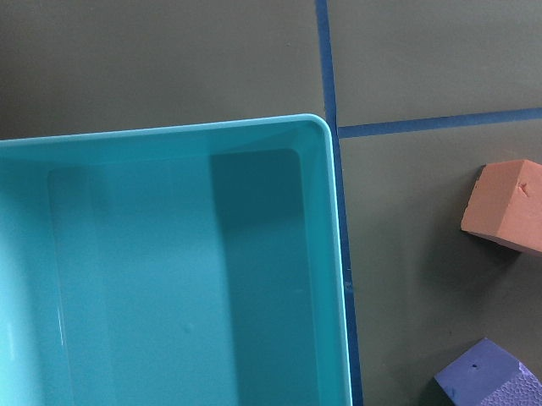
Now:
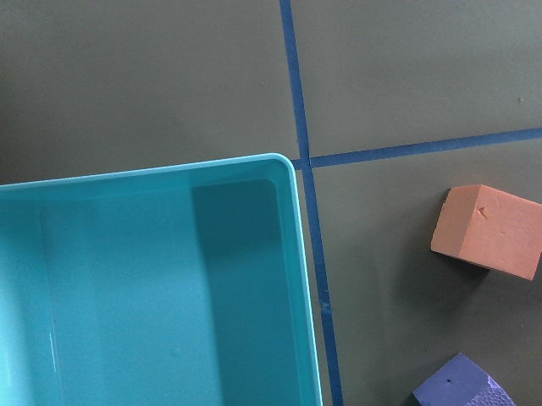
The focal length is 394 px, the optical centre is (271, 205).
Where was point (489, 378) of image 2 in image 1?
[520, 364]
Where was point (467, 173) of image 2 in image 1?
[503, 150]
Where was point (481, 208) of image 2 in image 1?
[523, 185]
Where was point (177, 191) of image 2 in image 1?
[194, 158]
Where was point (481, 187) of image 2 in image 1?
[524, 162]
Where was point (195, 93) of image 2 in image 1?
[216, 53]
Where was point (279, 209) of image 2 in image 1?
[302, 181]
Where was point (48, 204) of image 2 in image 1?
[56, 167]
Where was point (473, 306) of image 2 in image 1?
[502, 290]
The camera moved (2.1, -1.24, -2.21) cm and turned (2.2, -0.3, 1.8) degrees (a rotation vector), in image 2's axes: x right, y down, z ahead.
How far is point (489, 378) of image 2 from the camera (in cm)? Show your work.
In image 1: (520, 364)
Lens distortion: small
Without the rotation = (520, 364) rotated by (-2.2, 0.3, -1.8) degrees = (532, 374)
Shift in x = 532 - 489 = 43 px
Pixels from centre = 532 - 271 = 261 px
Depth = (focal length * move right - pixels from centre * move ahead) / shift = (394 * 2.1 - 261 * (-2.21)) / 43 = (827.4 - (-576.81)) / 43 = 1404.21 / 43 = 32.7 cm
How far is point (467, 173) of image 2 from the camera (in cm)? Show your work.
In image 1: (503, 150)
Lens distortion: small
Without the rotation = (503, 150) rotated by (-2.2, 0.3, -1.8) degrees = (503, 158)
Shift in x = 503 - 467 = 36 px
Pixels from centre = 503 - 271 = 232 px
Depth = (focal length * move right - pixels from centre * move ahead) / shift = (394 * 2.1 - 232 * (-2.21)) / 36 = (827.4 - (-512.72)) / 36 = 1340.12 / 36 = 37.2 cm
